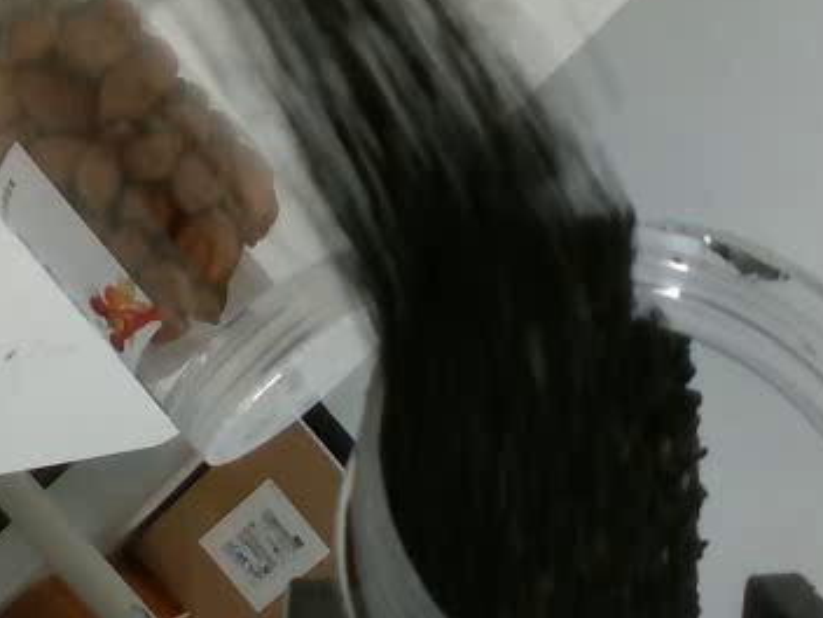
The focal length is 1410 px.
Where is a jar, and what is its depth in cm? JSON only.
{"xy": [104, 155], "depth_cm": 34.7}
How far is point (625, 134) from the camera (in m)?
0.942
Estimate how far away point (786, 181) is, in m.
0.915
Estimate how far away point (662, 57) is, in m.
0.930
